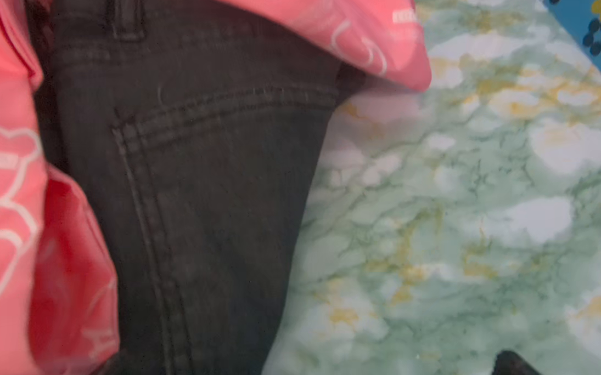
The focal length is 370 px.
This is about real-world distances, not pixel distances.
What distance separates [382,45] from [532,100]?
0.152 meters

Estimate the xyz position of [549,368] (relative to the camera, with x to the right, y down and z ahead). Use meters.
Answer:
(0.106, 0.072, 0.160)

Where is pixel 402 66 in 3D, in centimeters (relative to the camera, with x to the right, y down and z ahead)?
(4.9, -5.5, 17.3)

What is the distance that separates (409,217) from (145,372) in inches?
5.44

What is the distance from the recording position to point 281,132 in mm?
157

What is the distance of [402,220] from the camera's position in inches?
7.72

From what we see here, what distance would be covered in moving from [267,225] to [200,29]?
3.44 inches

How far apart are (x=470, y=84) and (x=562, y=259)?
129 millimetres

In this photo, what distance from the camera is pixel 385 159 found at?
0.219 m

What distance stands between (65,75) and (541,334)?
0.745 feet

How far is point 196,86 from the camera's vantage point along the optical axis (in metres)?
0.154

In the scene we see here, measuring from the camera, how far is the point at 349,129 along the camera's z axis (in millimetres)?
231

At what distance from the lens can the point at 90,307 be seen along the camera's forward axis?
0.119 metres

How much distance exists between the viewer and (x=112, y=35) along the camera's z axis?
156 mm

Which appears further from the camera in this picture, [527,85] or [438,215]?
[527,85]

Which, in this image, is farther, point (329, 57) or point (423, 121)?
point (423, 121)

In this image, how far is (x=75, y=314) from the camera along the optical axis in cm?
11.6

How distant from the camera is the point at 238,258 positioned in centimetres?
13.7

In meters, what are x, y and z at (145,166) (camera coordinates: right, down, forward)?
(-0.059, -0.008, 0.142)

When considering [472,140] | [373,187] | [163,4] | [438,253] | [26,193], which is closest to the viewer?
[26,193]

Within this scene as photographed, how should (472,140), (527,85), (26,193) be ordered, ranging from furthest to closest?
(527,85) > (472,140) > (26,193)

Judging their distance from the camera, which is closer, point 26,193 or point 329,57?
point 26,193

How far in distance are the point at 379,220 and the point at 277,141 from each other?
7.4 cm
